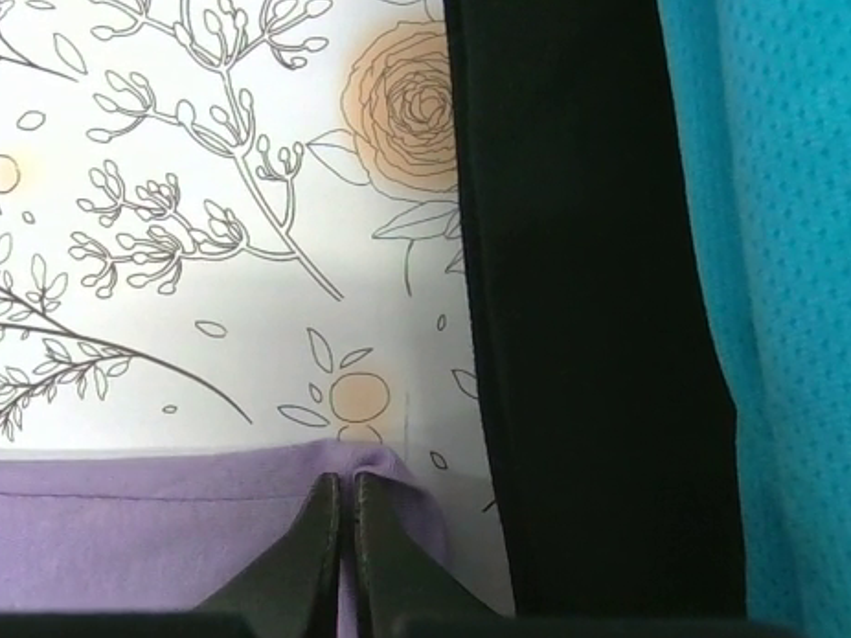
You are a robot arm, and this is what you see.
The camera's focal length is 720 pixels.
(1) Which way must you shift to be aligned with the cloth at (805, 54): left or right? Tell me briefly.
Solution: Right for the cloth at (805, 54).
(2) Can you tell how far the cloth at (805, 54) is from the camera? In centimeters, please. Tell me briefly.
Solution: About 6.4 cm from the camera.
